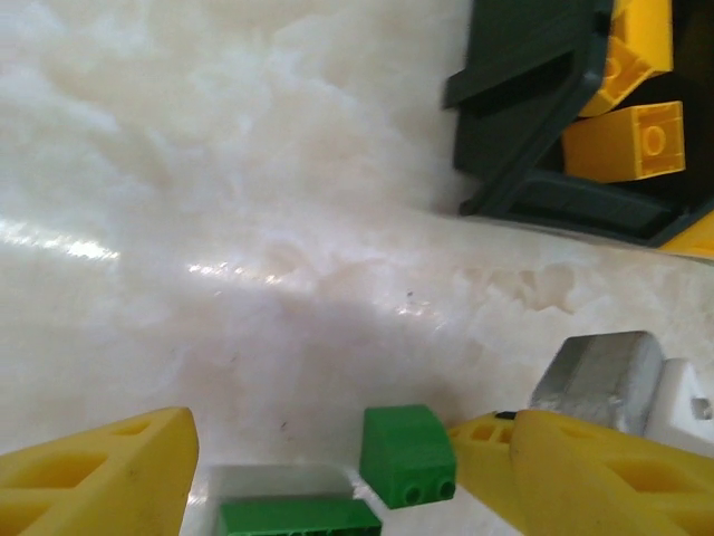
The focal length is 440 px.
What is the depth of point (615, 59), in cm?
19.3
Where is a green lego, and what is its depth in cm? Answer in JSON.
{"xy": [407, 463], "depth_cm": 17.4}
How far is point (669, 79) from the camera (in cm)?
21.3
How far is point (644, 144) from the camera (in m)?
0.194
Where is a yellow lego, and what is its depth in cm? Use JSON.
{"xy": [630, 144], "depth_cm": 19.1}
